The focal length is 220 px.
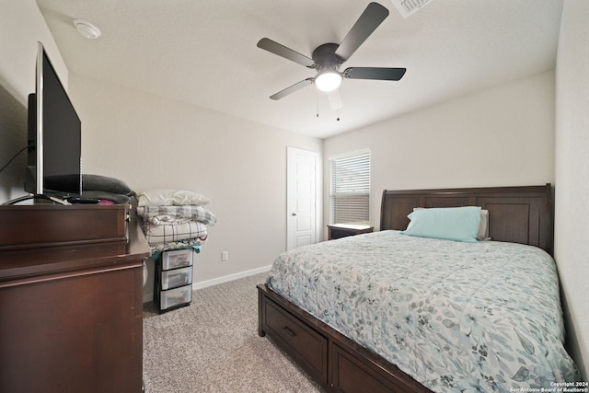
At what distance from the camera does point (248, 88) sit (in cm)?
252

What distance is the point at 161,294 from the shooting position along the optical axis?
7.55ft

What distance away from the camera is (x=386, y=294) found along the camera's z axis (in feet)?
3.72

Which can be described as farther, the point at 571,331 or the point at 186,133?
the point at 186,133

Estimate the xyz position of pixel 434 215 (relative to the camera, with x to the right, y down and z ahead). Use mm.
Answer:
(1600, 220, 2531)

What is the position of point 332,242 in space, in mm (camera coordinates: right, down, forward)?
(375, 452, 2182)

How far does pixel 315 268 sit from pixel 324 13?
177 cm

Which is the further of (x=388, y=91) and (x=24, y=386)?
(x=388, y=91)

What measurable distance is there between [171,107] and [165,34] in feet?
3.93

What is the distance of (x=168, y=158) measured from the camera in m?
2.76

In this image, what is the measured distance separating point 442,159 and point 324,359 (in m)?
2.78

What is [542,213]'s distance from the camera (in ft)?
7.16

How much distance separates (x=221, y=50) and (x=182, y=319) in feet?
8.31

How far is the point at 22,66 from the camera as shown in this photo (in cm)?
130

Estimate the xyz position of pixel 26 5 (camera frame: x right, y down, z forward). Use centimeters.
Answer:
(-158, -113, 131)

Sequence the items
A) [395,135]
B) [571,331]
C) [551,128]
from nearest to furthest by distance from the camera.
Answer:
[571,331]
[551,128]
[395,135]

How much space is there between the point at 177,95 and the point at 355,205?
318 centimetres

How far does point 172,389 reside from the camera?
1.40 m

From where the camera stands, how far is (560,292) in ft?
4.57

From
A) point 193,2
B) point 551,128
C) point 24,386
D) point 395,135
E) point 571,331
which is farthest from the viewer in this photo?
point 395,135

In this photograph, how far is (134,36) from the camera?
1744 mm

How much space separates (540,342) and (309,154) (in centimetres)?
379
